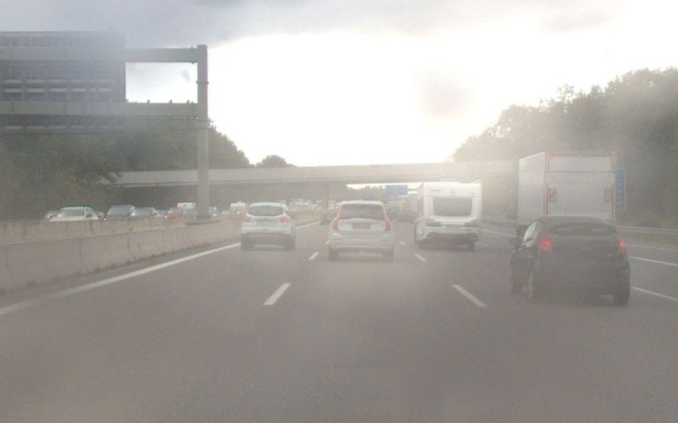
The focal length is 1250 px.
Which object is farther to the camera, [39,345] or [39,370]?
[39,345]

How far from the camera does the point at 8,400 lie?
9.96 meters

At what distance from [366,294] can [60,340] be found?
878 cm

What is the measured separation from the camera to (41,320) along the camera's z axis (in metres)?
16.8

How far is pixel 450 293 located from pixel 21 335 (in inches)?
396

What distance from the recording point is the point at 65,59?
228 ft

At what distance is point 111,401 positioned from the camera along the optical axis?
9.99 meters

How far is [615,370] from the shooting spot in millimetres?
12031

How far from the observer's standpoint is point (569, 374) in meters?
11.8

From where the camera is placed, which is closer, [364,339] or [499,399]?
[499,399]

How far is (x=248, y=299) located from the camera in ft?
69.7

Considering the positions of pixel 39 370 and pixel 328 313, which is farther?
pixel 328 313

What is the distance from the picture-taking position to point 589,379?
1152 cm

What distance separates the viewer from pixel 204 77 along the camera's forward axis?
227 feet

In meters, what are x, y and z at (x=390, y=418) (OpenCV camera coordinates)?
(0.38, 1.46, 9.21)

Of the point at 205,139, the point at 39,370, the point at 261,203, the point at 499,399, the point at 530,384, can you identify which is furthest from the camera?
the point at 205,139

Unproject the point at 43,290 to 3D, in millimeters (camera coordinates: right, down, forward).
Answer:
(-5404, 1389, 23008)

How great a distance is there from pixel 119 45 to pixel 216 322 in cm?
5682

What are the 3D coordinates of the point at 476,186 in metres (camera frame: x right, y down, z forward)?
(5.21, -0.89, 47.15)

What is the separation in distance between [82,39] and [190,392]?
62.3 metres

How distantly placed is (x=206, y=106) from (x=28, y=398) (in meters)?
59.8

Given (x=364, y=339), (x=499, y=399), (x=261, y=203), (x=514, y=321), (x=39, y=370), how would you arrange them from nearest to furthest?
1. (x=499, y=399)
2. (x=39, y=370)
3. (x=364, y=339)
4. (x=514, y=321)
5. (x=261, y=203)

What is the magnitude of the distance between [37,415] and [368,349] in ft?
17.0
